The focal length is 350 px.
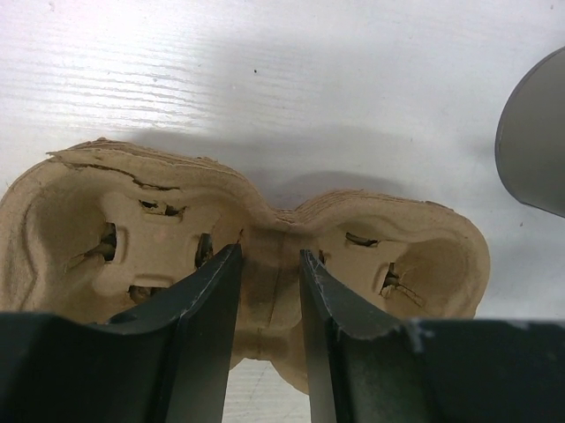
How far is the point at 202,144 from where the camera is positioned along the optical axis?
190 millimetres

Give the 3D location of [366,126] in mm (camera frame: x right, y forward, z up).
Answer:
(50, 201, 52)

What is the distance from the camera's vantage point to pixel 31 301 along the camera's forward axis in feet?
0.430

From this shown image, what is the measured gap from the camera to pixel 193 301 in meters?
0.086

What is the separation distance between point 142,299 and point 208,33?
14.0 centimetres

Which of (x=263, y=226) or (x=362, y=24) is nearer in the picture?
(x=263, y=226)

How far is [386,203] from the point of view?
15.3 centimetres

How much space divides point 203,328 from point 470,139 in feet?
0.668

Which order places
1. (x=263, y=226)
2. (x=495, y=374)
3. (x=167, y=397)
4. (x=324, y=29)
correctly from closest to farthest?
(x=495, y=374), (x=167, y=397), (x=263, y=226), (x=324, y=29)

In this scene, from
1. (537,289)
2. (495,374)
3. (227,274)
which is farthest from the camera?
(537,289)

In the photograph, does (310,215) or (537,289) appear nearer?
(310,215)

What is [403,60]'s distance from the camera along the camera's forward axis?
19.2 cm

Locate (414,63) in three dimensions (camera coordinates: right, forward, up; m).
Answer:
(0.075, 0.193, 0.085)

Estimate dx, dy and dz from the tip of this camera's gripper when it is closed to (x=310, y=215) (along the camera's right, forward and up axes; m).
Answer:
(0.018, 0.007, 0.017)

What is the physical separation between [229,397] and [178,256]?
13.6 cm

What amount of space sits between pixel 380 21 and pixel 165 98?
0.121 m

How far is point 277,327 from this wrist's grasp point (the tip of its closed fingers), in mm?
35

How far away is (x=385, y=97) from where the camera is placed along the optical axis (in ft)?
0.647

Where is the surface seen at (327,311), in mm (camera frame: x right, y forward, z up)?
(11, 80, -22)

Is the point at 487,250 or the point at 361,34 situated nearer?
the point at 487,250

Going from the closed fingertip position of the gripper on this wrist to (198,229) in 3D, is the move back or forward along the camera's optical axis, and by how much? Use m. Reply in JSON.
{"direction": "forward", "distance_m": 0.021}

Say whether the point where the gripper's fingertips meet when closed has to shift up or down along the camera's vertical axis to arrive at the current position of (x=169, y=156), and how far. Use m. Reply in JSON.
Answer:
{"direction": "up", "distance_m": 0.041}

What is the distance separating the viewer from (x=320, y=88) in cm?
19.0

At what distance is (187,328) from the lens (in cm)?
6.8

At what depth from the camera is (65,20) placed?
0.163 metres

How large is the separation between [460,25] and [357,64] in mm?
63

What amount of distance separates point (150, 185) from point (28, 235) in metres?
0.047
